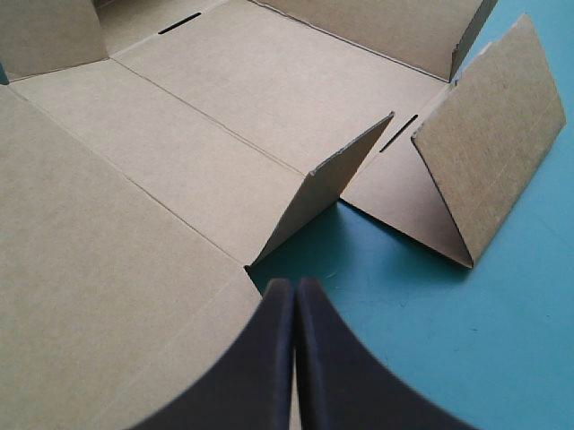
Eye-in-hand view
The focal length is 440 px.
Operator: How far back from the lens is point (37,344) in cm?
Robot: ~24.1 cm
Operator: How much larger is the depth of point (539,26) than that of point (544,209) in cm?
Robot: ~16.0 cm
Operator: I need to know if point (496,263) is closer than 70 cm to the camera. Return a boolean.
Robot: true
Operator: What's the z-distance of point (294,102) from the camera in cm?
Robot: ~39.4 cm
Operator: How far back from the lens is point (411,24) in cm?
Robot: ~42.1 cm
